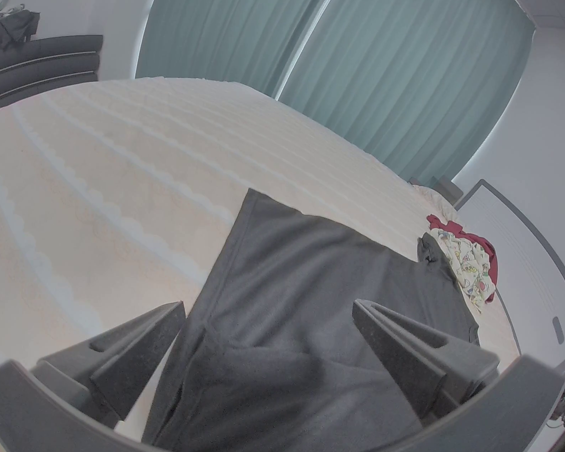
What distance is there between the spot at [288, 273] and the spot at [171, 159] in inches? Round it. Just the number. 8
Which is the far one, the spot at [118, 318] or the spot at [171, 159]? spot at [171, 159]
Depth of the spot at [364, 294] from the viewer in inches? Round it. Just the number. 8
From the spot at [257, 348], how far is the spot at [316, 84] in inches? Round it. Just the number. 64
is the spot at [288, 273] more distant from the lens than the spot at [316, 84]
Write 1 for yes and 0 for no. 0
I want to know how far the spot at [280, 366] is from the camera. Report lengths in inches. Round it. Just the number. 5
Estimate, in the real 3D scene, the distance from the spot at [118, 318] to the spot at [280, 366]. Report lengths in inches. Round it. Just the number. 5
